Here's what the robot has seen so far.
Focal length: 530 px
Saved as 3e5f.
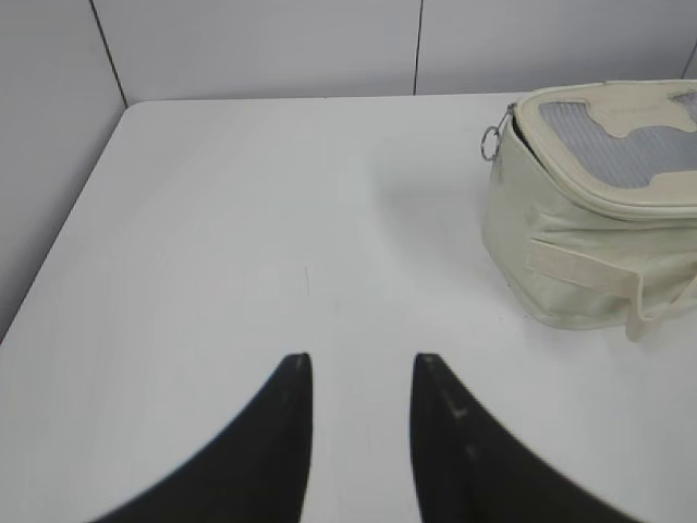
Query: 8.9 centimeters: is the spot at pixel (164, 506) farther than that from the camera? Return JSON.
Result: {"value": false}
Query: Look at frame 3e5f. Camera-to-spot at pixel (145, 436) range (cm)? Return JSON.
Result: {"value_cm": 38.4}
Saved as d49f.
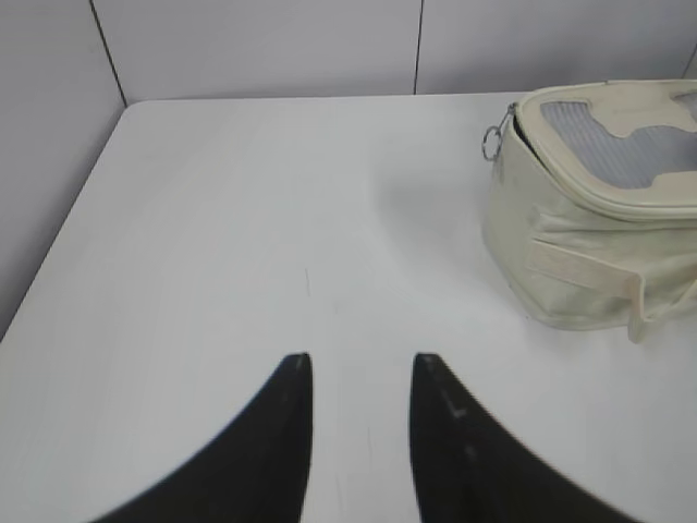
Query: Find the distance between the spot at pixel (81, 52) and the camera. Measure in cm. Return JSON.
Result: {"value_cm": 62.2}
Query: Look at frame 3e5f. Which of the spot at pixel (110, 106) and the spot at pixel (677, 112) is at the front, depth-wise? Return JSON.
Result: {"value": "spot at pixel (677, 112)"}
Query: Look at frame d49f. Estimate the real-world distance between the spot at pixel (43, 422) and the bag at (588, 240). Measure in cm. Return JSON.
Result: {"value_cm": 41.7}
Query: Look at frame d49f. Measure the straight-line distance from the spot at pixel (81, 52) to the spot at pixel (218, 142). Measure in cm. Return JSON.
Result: {"value_cm": 18.0}
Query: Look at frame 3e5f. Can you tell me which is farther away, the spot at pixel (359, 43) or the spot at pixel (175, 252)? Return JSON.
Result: {"value": "spot at pixel (359, 43)"}
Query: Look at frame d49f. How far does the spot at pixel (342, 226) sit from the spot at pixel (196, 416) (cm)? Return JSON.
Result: {"value_cm": 23.2}
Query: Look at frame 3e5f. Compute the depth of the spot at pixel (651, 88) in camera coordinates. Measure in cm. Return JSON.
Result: {"value_cm": 44.8}
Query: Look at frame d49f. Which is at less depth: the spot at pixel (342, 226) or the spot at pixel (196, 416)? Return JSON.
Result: {"value": "spot at pixel (196, 416)"}
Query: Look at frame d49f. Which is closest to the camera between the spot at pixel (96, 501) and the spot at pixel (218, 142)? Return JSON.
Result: {"value": "spot at pixel (96, 501)"}
